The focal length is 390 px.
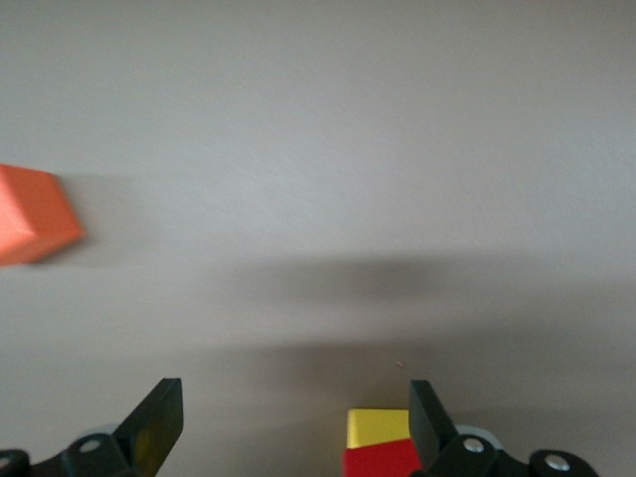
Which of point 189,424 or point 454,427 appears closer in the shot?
point 454,427

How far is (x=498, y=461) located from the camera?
9.9 cm

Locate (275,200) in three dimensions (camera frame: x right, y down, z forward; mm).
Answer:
(-31, -29, 267)

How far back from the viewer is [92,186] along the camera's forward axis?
0.267 meters

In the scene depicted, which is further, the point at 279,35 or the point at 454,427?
the point at 279,35

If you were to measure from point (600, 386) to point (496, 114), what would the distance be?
20.7 centimetres

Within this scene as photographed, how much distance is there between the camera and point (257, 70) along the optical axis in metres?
0.261

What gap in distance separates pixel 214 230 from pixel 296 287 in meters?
0.070

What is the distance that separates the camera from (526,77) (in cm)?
25.8

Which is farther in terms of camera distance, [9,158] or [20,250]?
[9,158]

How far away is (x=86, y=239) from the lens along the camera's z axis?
0.270 meters

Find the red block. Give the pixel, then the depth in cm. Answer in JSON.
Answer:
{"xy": [383, 462], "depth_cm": 21.4}

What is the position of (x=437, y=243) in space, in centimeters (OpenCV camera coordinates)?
(8.1, 0.1, 26.8)

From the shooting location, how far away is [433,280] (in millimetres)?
270

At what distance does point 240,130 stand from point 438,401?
210mm

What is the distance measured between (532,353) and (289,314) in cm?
17.5

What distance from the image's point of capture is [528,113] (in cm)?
26.0

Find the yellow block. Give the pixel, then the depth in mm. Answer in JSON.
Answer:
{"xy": [378, 422], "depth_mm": 262}

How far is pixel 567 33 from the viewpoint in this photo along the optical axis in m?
0.255
